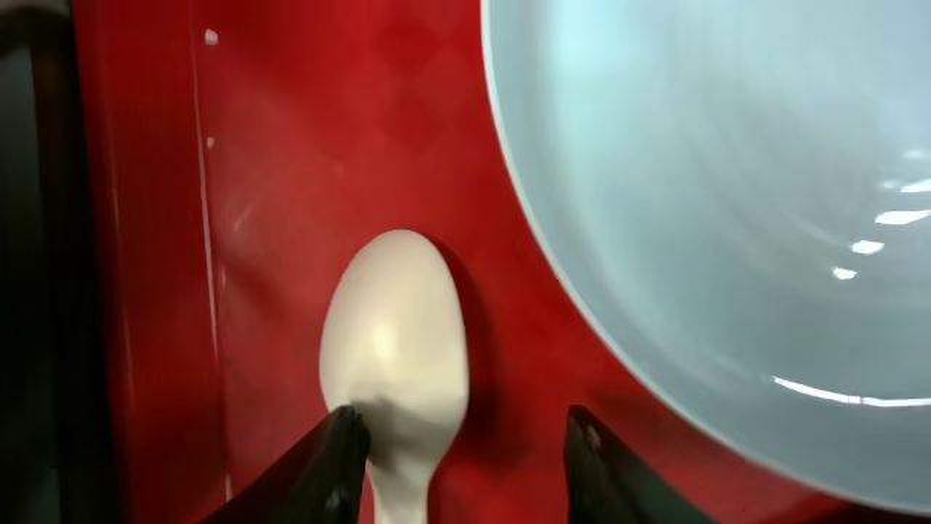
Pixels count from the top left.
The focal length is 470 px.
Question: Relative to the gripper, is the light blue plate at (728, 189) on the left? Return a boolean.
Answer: False

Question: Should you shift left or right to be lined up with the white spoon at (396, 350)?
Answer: Left

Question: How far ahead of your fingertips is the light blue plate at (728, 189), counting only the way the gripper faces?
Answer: ~0.031 meters

